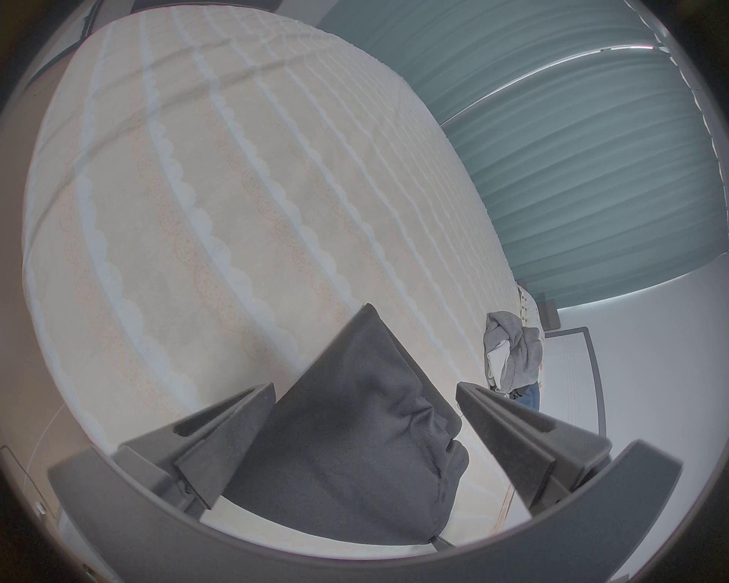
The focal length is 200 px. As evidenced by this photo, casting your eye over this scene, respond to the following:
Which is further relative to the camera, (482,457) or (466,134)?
(466,134)

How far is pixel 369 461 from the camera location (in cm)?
14.9

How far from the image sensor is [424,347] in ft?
0.858

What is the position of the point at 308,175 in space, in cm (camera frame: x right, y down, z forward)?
(-6.1, -12.7, 19.3)

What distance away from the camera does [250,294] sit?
135 mm

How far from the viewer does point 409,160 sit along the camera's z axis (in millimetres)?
382

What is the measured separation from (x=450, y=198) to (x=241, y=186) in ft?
1.804

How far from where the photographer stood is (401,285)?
0.255 m

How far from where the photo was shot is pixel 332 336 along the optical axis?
0.570 ft

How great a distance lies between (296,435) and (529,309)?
1345 mm

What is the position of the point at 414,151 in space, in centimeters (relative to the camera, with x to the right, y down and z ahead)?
(13.0, -35.8, 42.9)

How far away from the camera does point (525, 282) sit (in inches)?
53.55

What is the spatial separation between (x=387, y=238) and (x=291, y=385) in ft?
0.679

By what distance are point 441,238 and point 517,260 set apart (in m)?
1.419

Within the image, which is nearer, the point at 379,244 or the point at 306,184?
the point at 306,184

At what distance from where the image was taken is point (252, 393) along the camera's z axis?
0.076 metres

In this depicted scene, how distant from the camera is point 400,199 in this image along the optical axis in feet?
1.008

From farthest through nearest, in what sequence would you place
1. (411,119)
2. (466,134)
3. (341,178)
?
(466,134)
(411,119)
(341,178)

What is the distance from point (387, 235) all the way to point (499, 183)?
1411 millimetres

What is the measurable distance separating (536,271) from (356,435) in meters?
1.812

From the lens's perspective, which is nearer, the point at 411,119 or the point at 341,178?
the point at 341,178

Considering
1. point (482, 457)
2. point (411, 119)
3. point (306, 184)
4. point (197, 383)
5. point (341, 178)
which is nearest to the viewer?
point (197, 383)

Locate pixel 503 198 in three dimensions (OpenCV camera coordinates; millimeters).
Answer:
(992, -663, 1138)
